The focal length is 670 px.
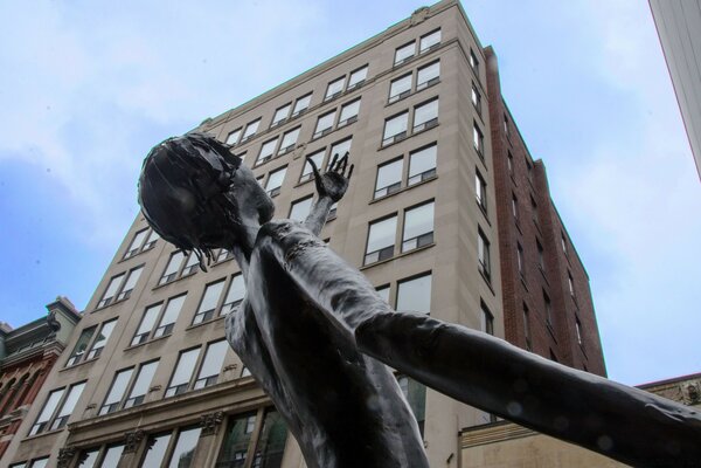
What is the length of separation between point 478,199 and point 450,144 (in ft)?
7.58

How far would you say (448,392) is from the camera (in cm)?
143

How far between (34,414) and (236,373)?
12.0 metres

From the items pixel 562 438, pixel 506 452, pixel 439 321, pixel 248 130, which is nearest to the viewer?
pixel 562 438

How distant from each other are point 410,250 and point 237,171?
18520mm

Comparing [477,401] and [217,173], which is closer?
[477,401]

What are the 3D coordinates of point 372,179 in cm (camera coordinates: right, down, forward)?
(84, -211, 2594)

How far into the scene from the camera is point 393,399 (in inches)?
90.8

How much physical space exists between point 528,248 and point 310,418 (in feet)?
93.7

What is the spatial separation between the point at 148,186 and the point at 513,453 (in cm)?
1345

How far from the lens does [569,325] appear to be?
30.6 meters

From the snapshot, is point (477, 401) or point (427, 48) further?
point (427, 48)

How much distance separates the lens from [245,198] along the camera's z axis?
3033 millimetres

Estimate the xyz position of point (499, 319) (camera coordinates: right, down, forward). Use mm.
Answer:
(4904, 2827, 21984)

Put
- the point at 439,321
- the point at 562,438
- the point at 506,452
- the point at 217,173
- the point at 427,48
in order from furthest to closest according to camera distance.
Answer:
the point at 427,48 > the point at 506,452 > the point at 217,173 > the point at 439,321 > the point at 562,438

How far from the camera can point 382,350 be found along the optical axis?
1603 millimetres

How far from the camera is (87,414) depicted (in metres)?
26.2

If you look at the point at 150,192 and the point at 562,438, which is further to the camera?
the point at 150,192

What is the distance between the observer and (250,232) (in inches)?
115

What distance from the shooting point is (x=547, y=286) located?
31562mm

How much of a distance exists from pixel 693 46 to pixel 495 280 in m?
14.5

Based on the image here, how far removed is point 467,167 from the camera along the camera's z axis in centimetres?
2480

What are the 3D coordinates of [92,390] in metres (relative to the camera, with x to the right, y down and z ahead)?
(-10.53, 6.38, 27.30)
